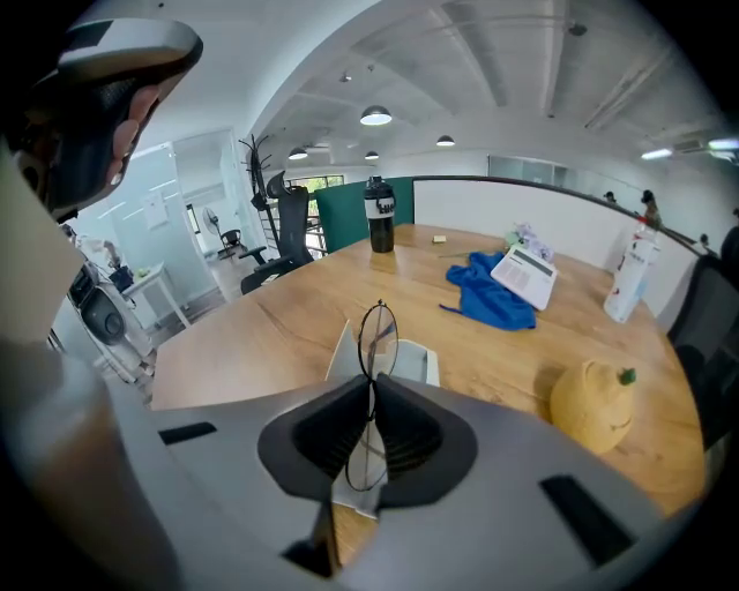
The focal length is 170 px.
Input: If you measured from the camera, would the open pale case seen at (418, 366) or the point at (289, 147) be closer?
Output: the open pale case seen at (418, 366)
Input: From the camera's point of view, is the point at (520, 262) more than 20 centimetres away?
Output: yes
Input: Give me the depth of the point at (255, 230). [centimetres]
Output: 252 centimetres
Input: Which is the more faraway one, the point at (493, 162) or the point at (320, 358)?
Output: the point at (493, 162)
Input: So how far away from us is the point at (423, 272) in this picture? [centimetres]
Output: 40 centimetres
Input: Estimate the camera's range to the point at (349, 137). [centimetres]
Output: 416 centimetres
